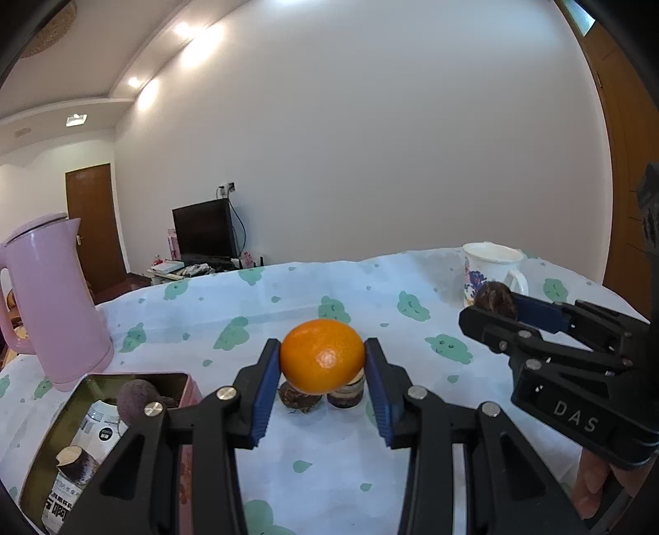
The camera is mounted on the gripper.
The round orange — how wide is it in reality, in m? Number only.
0.038
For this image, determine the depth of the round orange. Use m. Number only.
0.102
